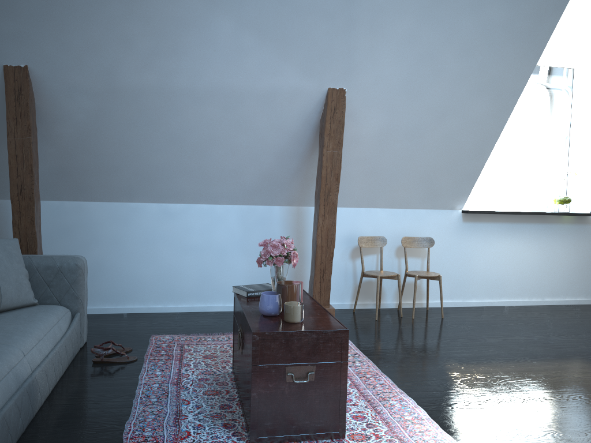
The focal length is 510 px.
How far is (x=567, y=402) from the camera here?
108 inches

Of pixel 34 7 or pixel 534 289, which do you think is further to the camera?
pixel 534 289

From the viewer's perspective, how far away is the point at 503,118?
4262mm

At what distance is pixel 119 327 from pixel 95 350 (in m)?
0.57

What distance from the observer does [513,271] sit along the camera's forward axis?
202 inches

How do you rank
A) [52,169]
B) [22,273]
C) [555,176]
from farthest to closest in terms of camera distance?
[555,176], [52,169], [22,273]

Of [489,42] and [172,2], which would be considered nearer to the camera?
[172,2]

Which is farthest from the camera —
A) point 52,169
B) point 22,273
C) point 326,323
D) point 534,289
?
point 534,289

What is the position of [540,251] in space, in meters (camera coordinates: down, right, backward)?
(0.31, 2.48, -5.19)

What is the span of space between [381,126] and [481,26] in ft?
3.33

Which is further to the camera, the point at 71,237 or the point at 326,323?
the point at 71,237

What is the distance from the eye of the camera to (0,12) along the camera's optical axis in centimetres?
316

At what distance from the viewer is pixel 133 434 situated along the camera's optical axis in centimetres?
222

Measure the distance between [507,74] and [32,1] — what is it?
3359 mm

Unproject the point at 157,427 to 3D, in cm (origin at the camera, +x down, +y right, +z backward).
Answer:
(92, -61, -229)

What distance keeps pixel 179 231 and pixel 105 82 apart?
1.41 meters

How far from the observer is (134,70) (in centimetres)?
353

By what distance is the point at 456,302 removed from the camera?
5.02 m

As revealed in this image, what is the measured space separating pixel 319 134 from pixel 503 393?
225 cm

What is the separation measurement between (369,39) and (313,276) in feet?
6.09

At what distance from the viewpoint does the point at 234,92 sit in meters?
3.75

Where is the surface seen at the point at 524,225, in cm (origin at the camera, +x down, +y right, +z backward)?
(4, 229, -513)

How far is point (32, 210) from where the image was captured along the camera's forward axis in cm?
361
